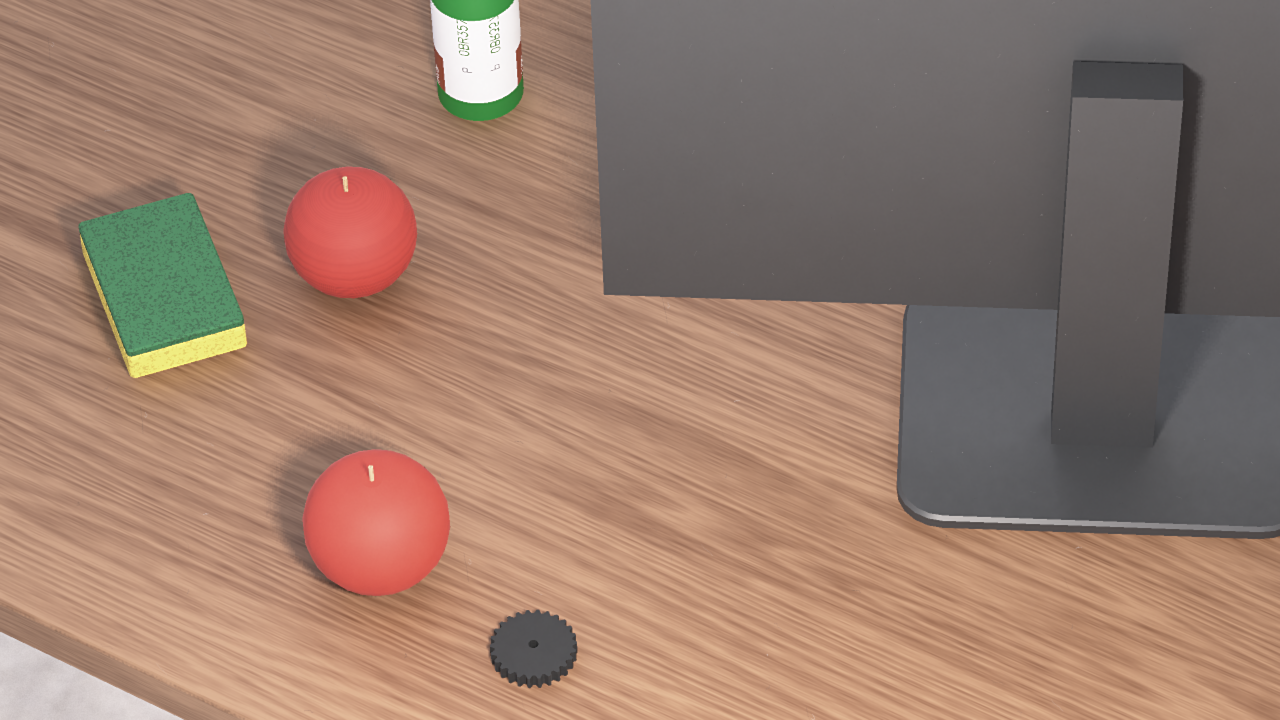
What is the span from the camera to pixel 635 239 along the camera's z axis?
2540mm

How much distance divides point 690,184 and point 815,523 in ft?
0.68

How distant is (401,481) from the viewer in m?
2.52

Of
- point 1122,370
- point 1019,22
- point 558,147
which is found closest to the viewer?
point 1019,22

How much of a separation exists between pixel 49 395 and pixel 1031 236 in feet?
1.82

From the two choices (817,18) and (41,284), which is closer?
(817,18)

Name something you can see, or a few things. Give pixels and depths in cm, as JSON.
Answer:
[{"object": "gear", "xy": [533, 648], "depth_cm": 252.3}]

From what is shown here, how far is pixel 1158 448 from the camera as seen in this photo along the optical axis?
2.60 meters

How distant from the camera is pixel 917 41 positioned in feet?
7.92

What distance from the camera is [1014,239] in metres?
2.52

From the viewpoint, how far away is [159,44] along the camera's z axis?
2833 millimetres

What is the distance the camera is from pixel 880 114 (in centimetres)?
245.6

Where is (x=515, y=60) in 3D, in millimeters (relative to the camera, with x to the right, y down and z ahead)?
(-72, -172, 2767)

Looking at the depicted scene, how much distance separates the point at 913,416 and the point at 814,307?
4.08 inches

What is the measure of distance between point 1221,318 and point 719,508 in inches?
12.01

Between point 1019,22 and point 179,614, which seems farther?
point 179,614

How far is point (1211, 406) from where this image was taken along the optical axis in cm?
261.8

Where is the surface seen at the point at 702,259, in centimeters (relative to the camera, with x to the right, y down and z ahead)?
(3.3, -5.3, 254.8)
